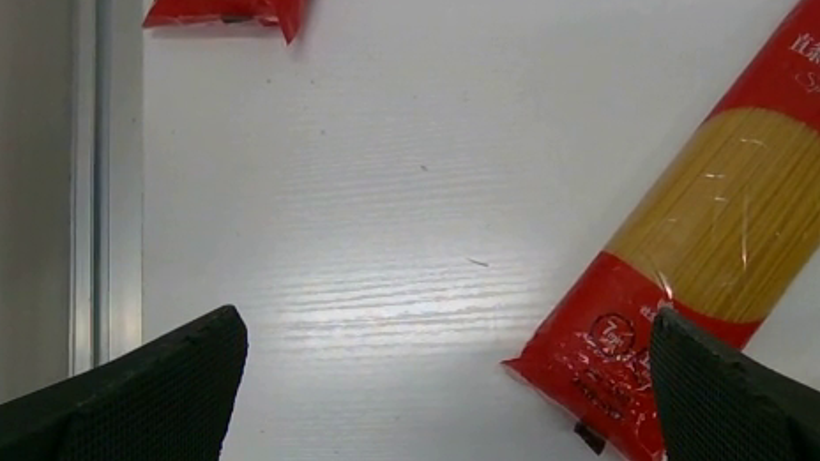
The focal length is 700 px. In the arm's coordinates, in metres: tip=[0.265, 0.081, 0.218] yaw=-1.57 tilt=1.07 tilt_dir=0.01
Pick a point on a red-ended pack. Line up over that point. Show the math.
Red-ended pack: pixel (759, 186)
Going straight down, the gripper lands at: (464, 351)
Error right in the image ≈ 0.143 m
Error up in the image ≈ 0.080 m
Image right, in the arm's axes = (cos(yaw), sin(yaw)) = (cos(-1.57), sin(-1.57)) = (0.001, -1.000)
Image up, in the arm's axes = (-sin(yaw), cos(yaw)) = (1.000, 0.001)
Move = error right * image right + error up * image up = 0.143 * (0.001, -1.000) + 0.080 * (1.000, 0.001) = (0.080, -0.143) m
New position = tip + move = (0.265, 0.081) + (0.080, -0.143) = (0.345, -0.062) m
Length of the move = sqrt(0.080^2 + (-0.143)^2) = 0.164 m
Lined up before moving (within 0.02 m)? 0.164 >= 0.02, so no
